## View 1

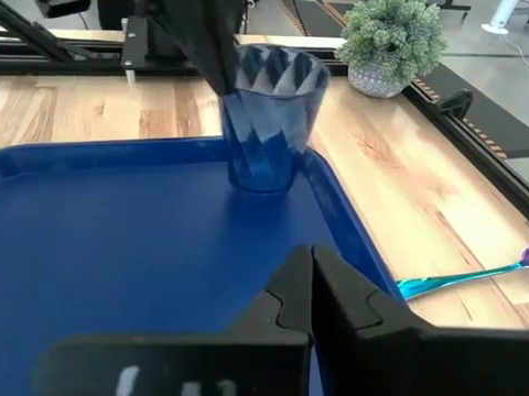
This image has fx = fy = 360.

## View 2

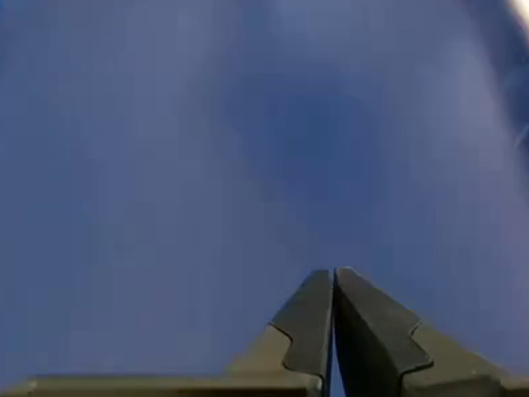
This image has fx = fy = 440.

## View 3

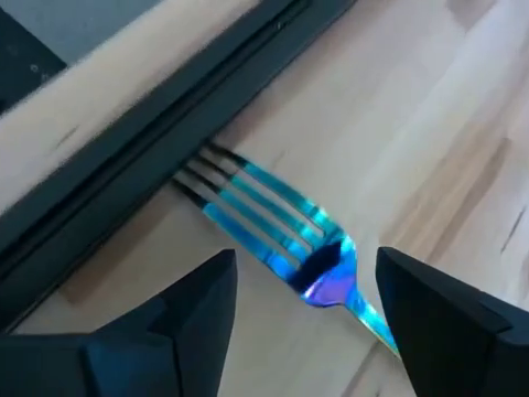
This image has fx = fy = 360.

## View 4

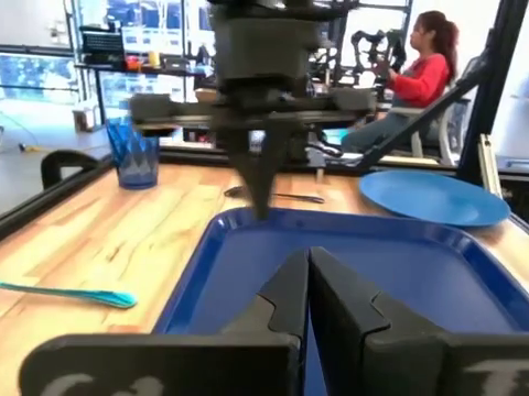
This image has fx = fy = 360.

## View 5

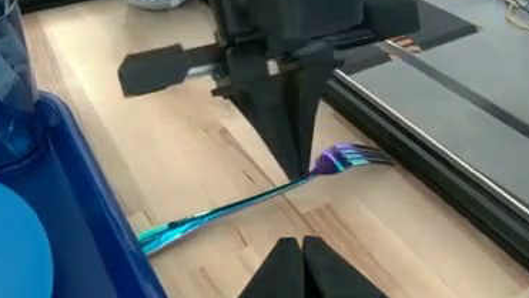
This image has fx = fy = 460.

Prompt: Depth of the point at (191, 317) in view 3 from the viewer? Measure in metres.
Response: About 0.07 meters from the camera.

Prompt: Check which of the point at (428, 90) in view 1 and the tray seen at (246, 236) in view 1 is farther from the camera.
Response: That would be the point at (428, 90) in view 1.

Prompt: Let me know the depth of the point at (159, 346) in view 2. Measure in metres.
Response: 0.16 meters.

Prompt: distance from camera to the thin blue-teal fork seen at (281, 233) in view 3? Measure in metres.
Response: Roughly 0.11 meters from the viewpoint.

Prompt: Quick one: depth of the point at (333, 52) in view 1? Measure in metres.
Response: Roughly 0.61 meters.

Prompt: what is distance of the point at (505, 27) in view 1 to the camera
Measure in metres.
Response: Looks like 4.11 meters.

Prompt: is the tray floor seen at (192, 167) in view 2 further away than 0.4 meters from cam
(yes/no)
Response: No

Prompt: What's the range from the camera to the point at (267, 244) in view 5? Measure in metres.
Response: Roughly 0.29 meters from the viewpoint.

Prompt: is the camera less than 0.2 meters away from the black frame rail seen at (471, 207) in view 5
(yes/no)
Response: No

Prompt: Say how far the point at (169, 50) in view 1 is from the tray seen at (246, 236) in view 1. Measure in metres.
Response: ~0.34 meters

